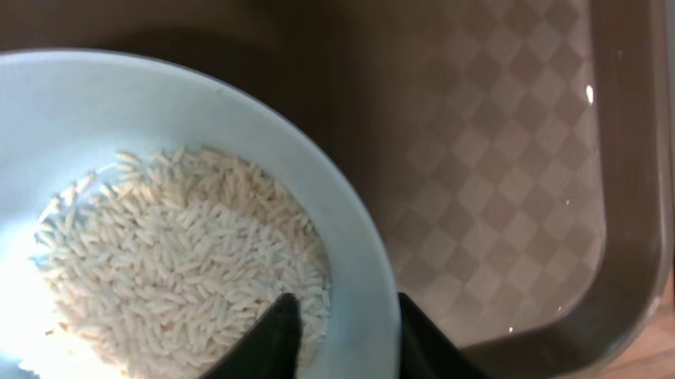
The actual distance between pixel <158, 286> and pixel <643, 320> is close to 0.172 m.
The z-distance from the camera to pixel <158, 286> is 0.103 m.
Out of pixel <437, 28> and pixel <64, 238>, closest to the camera is pixel <64, 238>.
From where the picture was taken, pixel <305, 283> is about 0.110 m away.
Taking depth into account, pixel <320, 333> and pixel <643, 35> are 0.162 m apart.
Pixel <320, 333> appears at a camera distance of 0.112 m.
In camera coordinates, pixel <643, 35> has a depth of 0.129 m.
From the viewpoint of this photo, pixel <643, 320> is 0.127 m away.
